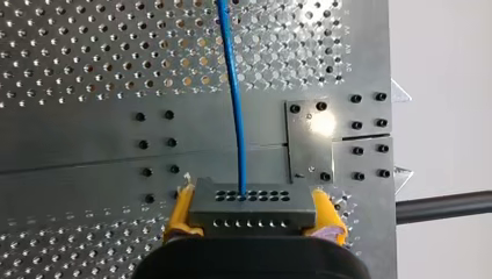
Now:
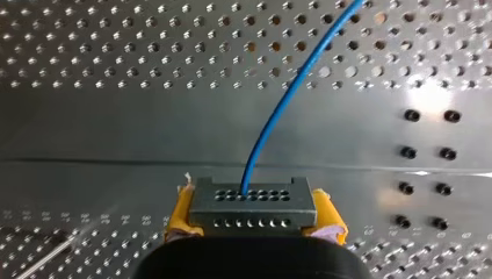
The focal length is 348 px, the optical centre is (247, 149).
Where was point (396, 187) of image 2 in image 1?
[141, 172]
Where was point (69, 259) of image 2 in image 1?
out of view
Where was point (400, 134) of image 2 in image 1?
[136, 131]
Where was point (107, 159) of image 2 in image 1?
out of view
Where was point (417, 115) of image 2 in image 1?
[144, 116]
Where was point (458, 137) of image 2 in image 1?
[177, 129]
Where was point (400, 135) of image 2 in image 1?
[136, 132]
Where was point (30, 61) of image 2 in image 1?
out of view
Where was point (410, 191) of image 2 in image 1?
[152, 173]
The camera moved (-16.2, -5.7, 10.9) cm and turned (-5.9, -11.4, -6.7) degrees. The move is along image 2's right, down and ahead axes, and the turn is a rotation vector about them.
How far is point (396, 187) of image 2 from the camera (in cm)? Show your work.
Match in image 1: (141, 172)
Lens distortion: small
Corrected for the turn = (141, 172) rotated by (5.9, 11.4, 6.7) degrees = (213, 128)
Disparity in x = 213 - 396 = -183 px
Pixels from centre = 213 - 247 = -34 px
Depth = (focal length * move right - pixels from centre * move ahead) / disparity = (348 * (-16.2) - (-34) * 10.9) / (-183) = (-5637.6 - (-370.6)) / (-183) = -5267 / (-183) = 28.8 cm
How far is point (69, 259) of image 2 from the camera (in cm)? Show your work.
Match in image 1: out of view, so can't triangulate
Depth by eye: about 34.7 cm
